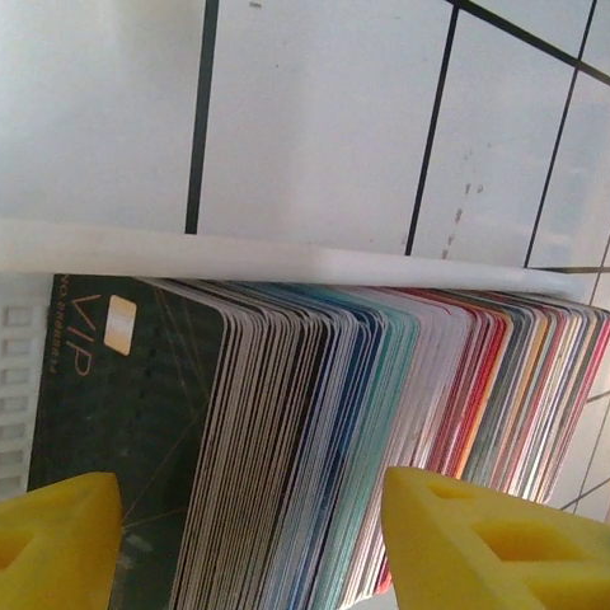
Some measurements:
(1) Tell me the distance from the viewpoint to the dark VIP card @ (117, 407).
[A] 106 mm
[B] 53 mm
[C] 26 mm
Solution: [A] 106 mm
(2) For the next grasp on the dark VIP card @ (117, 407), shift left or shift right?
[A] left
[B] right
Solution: [A] left
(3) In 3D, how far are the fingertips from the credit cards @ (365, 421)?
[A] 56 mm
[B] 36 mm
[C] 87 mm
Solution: [B] 36 mm
